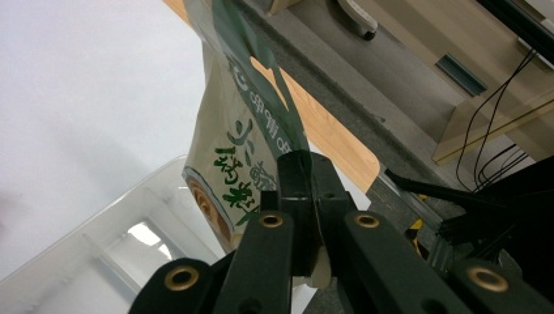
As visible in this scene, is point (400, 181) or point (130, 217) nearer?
point (130, 217)

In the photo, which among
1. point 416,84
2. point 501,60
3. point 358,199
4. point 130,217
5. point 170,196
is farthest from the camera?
point 416,84

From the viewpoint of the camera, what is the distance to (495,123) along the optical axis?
3.860ft

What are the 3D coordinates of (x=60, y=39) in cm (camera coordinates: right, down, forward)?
(-24.7, -13.3, 32.2)

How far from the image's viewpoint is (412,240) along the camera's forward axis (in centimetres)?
115.7

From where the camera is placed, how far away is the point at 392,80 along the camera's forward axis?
5.340ft

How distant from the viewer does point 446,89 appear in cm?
179.2

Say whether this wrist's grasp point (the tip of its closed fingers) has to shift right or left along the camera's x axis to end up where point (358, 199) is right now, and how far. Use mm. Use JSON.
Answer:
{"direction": "right", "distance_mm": 98}

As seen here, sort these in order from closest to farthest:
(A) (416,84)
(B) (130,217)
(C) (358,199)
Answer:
1. (B) (130,217)
2. (C) (358,199)
3. (A) (416,84)

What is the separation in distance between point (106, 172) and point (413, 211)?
1255mm

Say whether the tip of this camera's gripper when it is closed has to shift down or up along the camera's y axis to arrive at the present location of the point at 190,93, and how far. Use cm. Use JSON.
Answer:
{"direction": "up", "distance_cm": 8.5}

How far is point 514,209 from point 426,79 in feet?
3.46

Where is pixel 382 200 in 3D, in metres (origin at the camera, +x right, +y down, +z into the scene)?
(0.451, 0.189, 1.210)

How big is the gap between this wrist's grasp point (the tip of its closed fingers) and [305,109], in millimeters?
337

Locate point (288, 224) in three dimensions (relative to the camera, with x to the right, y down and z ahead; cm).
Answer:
(0.3, 1.6, 6.8)

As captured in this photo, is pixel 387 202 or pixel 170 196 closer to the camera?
pixel 170 196

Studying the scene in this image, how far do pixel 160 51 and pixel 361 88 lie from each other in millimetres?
1296

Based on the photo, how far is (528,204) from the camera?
93.4 centimetres

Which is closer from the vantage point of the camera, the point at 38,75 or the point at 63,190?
the point at 63,190

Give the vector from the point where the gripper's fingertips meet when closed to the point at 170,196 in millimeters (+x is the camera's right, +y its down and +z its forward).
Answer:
(-115, 34, 173)

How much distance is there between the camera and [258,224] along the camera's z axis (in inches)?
2.71

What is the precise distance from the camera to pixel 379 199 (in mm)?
1207

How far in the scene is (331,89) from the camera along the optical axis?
1.41 metres

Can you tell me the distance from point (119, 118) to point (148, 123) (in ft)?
0.10

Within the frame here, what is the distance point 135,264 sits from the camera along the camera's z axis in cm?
24.8

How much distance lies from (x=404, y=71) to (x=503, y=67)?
2.259ft

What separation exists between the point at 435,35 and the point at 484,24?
0.16 metres
